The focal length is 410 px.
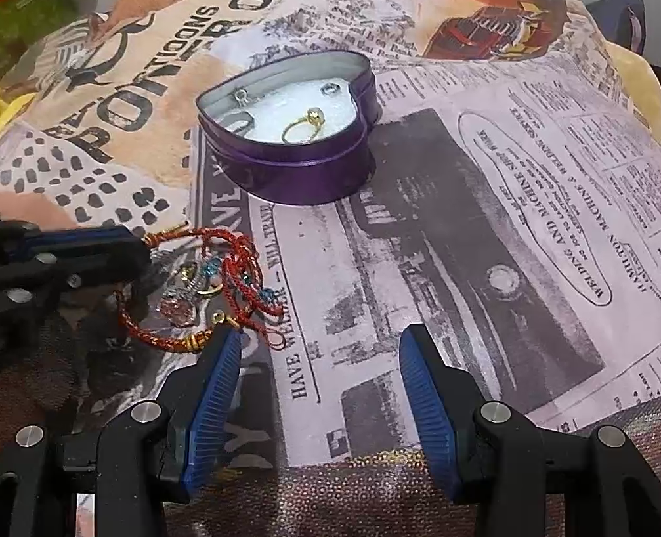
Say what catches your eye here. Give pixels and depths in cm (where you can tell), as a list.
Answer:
- bracelet [230, 279]
- blanket [526, 195]: 17.2 cm

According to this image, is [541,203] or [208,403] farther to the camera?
[541,203]

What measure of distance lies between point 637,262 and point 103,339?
23.6 centimetres

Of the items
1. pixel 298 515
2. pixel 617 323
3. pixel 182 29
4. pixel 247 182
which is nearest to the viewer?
pixel 298 515

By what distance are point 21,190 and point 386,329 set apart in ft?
0.70

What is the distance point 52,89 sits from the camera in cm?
26.4

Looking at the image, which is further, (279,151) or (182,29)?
(182,29)

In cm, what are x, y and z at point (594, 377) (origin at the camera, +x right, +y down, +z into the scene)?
(9.2, 4.0, 11.6)

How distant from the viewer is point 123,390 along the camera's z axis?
0.13m

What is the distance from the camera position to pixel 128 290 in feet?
0.54

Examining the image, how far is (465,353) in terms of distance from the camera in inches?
5.16

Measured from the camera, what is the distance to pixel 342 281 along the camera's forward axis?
0.16 m

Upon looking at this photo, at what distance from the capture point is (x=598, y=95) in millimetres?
234

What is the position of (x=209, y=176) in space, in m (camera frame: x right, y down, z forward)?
(-0.067, -0.050, 0.211)

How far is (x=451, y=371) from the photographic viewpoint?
3.77 inches

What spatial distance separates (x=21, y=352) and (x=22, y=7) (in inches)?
67.32

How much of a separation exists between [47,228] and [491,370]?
0.21 meters

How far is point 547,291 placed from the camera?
141 millimetres
